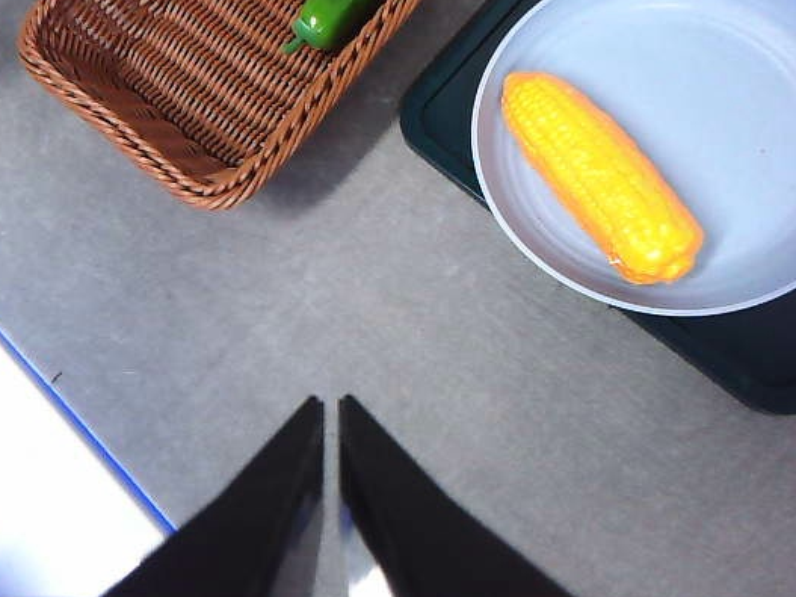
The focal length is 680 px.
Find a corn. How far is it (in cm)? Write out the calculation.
Pixel: (612, 189)
Edge pixels: (517, 72), (681, 275)
Apparent size = √((681 − 517)² + (275 − 72)²) = 261 px
True size ≈ 13.6 cm
Distance = focal length × true size ÷ apparent size = 680 × 13.6 ÷ 261 = 35.4 cm
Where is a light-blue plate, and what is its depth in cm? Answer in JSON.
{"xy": [680, 43], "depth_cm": 38.7}
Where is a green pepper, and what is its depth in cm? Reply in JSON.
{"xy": [340, 3], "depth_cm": 39.7}
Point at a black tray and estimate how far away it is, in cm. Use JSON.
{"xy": [743, 351], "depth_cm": 34.4}
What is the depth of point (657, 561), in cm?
33.2
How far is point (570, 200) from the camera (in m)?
0.35
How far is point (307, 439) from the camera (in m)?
0.10
